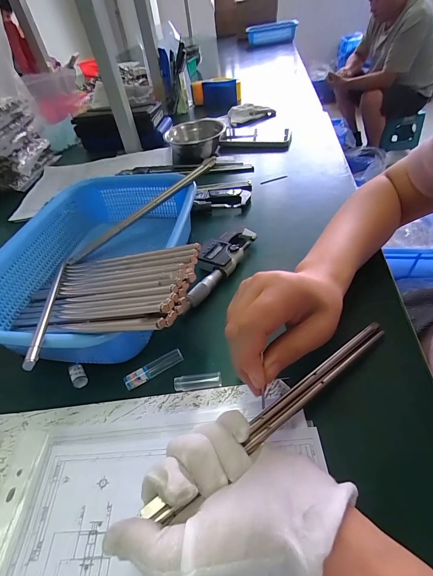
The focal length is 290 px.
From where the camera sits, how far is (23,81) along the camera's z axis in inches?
24.14

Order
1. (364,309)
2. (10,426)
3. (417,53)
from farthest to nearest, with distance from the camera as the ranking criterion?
1. (417,53)
2. (364,309)
3. (10,426)

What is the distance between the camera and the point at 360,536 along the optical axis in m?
0.15

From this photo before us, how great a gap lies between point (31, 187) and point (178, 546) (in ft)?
2.21

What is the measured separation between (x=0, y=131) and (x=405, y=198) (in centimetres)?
67.5

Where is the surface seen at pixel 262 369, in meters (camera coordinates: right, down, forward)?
(0.030, 0.052, 0.186)

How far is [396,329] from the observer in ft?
1.16

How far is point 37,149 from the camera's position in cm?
61.3

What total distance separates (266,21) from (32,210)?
1.63 metres

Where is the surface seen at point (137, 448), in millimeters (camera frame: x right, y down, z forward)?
(-63, 128, 231)

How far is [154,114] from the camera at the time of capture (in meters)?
0.64

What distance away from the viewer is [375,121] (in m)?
1.47

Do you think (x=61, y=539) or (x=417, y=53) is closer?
(x=61, y=539)

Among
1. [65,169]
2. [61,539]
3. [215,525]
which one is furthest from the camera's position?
[65,169]

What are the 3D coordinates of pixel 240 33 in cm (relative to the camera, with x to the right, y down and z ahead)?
(12.9, -137.7, 157.3)

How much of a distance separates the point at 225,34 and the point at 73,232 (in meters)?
1.79

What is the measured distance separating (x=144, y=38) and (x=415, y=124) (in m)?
1.63

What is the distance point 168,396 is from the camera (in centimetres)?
26.5

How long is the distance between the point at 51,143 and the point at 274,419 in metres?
0.78

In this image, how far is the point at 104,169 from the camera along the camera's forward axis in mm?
634

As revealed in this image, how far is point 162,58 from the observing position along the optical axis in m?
0.78

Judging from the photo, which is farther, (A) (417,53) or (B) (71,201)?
(A) (417,53)

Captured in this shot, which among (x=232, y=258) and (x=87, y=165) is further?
(x=87, y=165)
